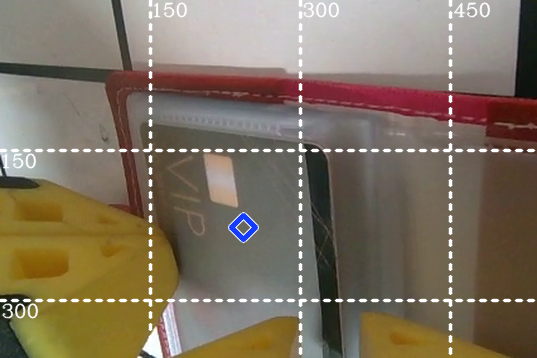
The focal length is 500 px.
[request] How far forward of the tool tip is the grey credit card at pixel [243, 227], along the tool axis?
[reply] 18mm.
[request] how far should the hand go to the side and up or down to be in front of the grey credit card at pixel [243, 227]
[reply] 18mm left, then 13mm up.
